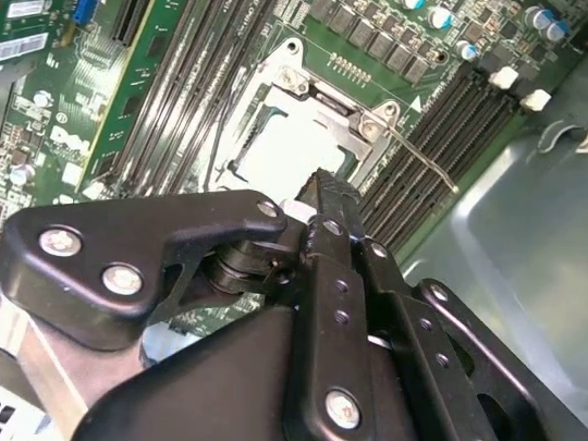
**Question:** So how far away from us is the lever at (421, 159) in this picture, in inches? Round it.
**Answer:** I'd estimate 9 inches.

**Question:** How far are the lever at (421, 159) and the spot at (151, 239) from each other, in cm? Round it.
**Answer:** It's about 17 centimeters.

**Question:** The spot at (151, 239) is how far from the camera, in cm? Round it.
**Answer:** It's roughly 8 centimeters from the lens.

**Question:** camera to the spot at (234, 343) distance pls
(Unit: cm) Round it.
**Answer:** Roughly 7 centimeters.

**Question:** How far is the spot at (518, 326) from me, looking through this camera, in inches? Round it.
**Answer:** Somewhere near 7 inches.

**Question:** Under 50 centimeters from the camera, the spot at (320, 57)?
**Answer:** Yes.

